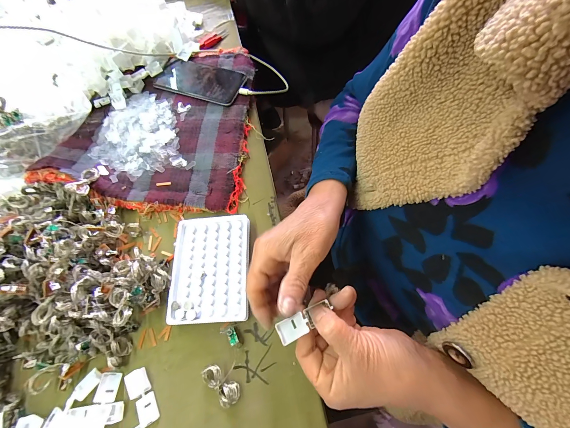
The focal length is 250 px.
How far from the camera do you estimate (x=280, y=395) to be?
266 mm

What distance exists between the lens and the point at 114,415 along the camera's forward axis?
0.269 metres

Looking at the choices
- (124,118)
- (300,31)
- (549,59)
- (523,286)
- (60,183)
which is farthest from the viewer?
(300,31)

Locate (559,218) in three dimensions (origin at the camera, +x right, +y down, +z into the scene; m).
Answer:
(0.177, 0.003, 0.164)

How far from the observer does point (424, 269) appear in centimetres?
24.4

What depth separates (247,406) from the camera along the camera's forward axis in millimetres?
264

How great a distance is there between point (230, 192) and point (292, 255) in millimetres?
171

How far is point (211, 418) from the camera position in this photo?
0.864ft

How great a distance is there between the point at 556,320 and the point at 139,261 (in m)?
0.388

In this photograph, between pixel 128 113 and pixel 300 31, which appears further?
pixel 300 31

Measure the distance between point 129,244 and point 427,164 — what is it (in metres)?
0.375

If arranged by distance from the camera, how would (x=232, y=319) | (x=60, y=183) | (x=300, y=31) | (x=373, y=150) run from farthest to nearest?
1. (x=300, y=31)
2. (x=60, y=183)
3. (x=232, y=319)
4. (x=373, y=150)

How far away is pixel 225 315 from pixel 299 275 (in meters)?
0.127

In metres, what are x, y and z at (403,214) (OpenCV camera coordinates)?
(0.117, 0.001, 0.250)

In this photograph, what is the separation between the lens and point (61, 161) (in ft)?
1.244

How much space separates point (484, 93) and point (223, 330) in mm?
330

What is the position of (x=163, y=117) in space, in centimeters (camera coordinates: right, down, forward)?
(-20.3, -16.1, 42.4)

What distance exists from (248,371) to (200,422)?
0.065 meters

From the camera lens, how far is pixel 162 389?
27.9cm

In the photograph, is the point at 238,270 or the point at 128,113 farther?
the point at 128,113

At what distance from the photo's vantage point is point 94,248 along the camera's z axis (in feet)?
1.065

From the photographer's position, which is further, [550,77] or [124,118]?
[124,118]

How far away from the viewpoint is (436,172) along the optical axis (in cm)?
21.6
